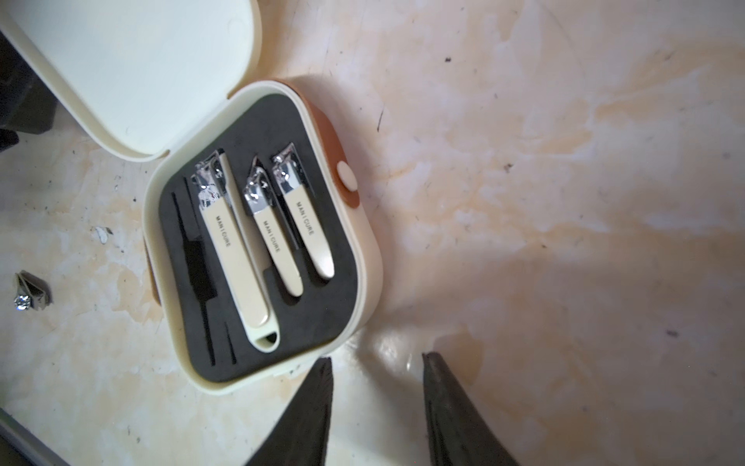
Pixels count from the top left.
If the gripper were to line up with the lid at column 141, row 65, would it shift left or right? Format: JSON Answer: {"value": "left"}
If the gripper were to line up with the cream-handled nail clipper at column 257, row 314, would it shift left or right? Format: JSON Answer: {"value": "left"}
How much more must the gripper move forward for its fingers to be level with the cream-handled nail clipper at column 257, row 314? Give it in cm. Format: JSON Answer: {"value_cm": 2.2}
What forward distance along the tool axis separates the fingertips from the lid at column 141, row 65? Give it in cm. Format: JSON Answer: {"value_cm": 10.4}
